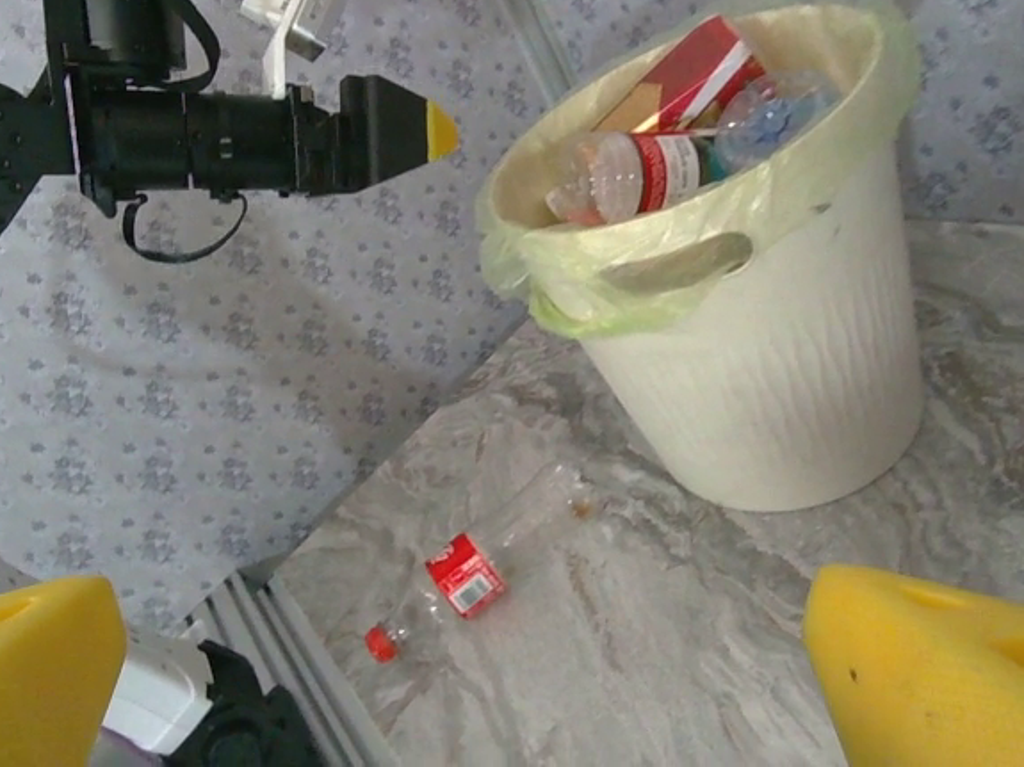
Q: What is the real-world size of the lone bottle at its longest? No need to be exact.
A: ~24 centimeters
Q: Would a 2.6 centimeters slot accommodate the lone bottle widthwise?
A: No
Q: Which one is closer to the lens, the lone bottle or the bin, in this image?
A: The bin
